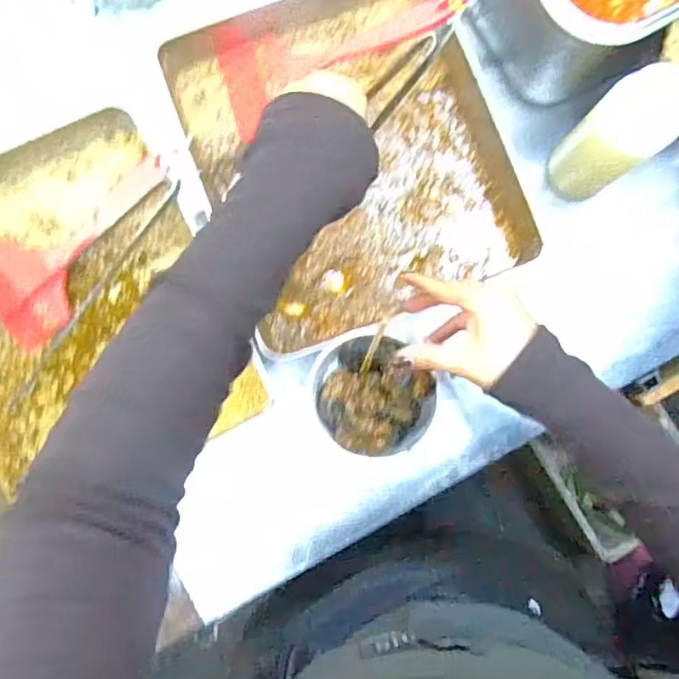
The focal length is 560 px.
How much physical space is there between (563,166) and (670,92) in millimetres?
133

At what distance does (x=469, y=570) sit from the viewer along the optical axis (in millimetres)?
527

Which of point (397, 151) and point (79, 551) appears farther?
point (397, 151)

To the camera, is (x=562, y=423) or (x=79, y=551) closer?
(x=79, y=551)

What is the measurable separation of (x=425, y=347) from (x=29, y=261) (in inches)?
15.85

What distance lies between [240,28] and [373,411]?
1.304ft

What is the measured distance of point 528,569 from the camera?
0.512m

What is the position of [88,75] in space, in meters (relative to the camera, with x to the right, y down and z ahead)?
(-0.269, -0.285, 0.604)

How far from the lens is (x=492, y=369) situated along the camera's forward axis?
0.389 meters

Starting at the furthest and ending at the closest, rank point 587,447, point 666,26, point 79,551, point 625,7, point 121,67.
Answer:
point 121,67
point 625,7
point 666,26
point 587,447
point 79,551

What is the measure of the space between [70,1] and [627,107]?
571 mm

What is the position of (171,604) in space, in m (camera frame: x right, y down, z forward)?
(-0.162, 0.255, 0.559)

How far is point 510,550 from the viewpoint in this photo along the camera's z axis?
1.729 feet

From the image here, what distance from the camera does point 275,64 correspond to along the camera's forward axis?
1.877 ft

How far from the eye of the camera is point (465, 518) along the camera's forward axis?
0.555 m

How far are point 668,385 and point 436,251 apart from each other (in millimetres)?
290

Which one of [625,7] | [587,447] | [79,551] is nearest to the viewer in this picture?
[79,551]

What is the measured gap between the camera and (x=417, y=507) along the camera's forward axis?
57.2 centimetres

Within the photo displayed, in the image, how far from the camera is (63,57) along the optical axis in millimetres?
602

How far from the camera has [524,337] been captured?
1.275 feet

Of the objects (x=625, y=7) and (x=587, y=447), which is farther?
(x=625, y=7)

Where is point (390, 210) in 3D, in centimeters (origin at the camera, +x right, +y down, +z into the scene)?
(5.2, -13.2, 57.1)

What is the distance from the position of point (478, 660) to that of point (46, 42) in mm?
691
